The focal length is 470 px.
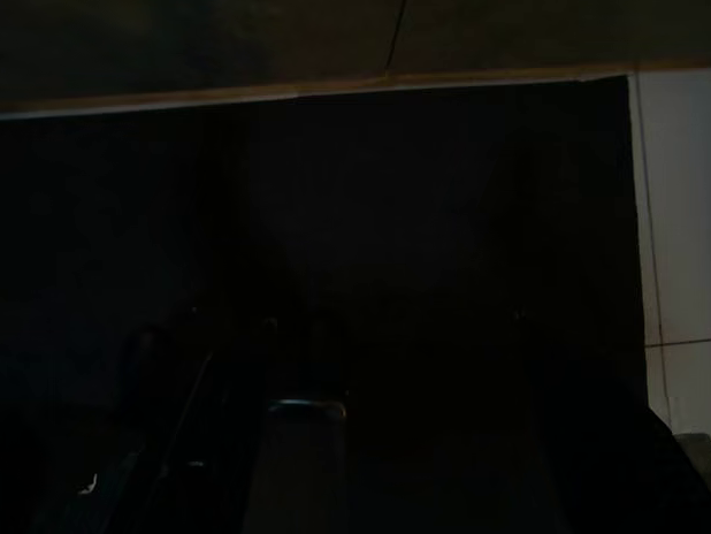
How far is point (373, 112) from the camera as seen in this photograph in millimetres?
674

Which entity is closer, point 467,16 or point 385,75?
point 467,16

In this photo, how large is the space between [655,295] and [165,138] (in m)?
0.758

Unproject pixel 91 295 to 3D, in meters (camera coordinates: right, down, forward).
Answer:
(-0.373, 0.039, 0.663)

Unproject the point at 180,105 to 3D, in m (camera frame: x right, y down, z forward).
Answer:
(-0.248, -0.230, 0.657)

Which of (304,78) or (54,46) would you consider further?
(304,78)

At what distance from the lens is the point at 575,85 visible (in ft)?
2.233

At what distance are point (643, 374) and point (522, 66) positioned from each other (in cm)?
48.2

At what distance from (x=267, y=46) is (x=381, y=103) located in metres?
0.218

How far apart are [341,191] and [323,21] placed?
255 millimetres

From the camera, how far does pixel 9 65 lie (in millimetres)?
496

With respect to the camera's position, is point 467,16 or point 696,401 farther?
point 696,401

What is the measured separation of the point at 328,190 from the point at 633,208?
1.500 feet

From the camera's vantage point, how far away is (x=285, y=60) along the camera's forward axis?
535mm

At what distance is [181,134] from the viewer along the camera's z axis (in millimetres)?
667

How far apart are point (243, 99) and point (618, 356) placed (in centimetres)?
66.4

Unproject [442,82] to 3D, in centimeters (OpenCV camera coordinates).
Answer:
(12.2, -26.1, 65.0)

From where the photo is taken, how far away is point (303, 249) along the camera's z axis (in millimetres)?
678

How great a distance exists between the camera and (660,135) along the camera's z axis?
69.3 centimetres

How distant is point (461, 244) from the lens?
2.245 feet

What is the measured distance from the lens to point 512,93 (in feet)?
2.223
